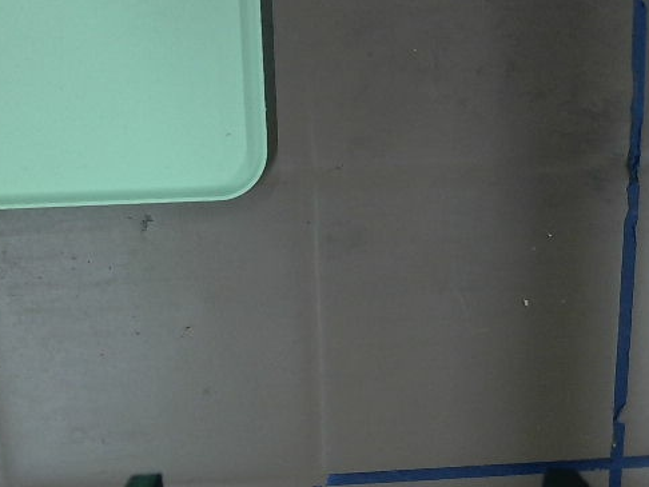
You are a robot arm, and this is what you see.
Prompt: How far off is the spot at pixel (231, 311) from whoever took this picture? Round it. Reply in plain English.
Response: As far as I can tell, the spot at pixel (231, 311) is 0.46 m from the camera.

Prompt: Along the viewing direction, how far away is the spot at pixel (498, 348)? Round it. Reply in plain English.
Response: The depth of the spot at pixel (498, 348) is 0.47 m.

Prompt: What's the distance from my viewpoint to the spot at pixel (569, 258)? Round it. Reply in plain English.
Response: The range from the camera to the spot at pixel (569, 258) is 0.47 m.

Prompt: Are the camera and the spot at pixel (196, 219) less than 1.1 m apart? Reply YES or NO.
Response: YES

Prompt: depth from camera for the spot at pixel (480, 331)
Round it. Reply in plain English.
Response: The z-distance from the camera to the spot at pixel (480, 331) is 0.47 m.

